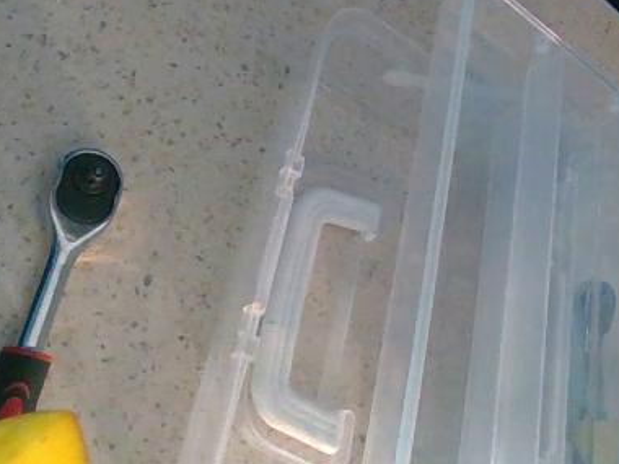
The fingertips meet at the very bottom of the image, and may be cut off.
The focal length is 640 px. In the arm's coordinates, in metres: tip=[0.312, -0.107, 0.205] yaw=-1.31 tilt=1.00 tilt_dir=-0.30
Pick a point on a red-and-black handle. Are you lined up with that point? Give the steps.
Red-and-black handle: pixel (12, 388)
Where the gripper would land if lowered vertically: (40, 432)
Error right in the image ≈ -0.016 m
Error up in the image ≈ 0.016 m
Image right, in the arm's axes = (cos(yaw), sin(yaw)) = (cos(-1.31), sin(-1.31)) = (0.258, -0.966)
Image up, in the arm's axes = (-sin(yaw), cos(yaw)) = (0.966, 0.258)
Move = error right × image right + error up × image up = -0.016 × (0.258, -0.966) + 0.016 × (0.966, 0.258) = (0.011, 0.020) m
Goal = tip + move = (0.312, -0.107) + (0.011, 0.020) = (0.323, -0.087) m
Length of the move = √(0.011² + 0.020²) = 0.023 m
Lined up (within 0.02 m)? 0.023 ≥ 0.02, so no
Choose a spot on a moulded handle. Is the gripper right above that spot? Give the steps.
Moulded handle: pixel (282, 328)
Where the gripper would land if lowered vertically: (40, 432)
Error right in the image ≈ 0.098 m
Error up in the image ≈ 0.047 m
Image right, in the arm's axes = (cos(yaw), sin(yaw)) = (cos(-1.31), sin(-1.31)) = (0.258, -0.966)
Image up, in the arm's axes = (-sin(yaw), cos(yaw)) = (0.966, 0.258)
Move = error right × image right + error up × image up = 0.098 × (0.258, -0.966) + 0.047 × (0.966, 0.258) = (0.071, -0.083) m
Goal = tip + move = (0.312, -0.107) + (0.071, -0.083) = (0.383, -0.190) m
Length of the move = √(0.071² + (-0.083)²) = 0.109 m
Lined up (within 0.02 m)? 0.109 ≥ 0.02, so no
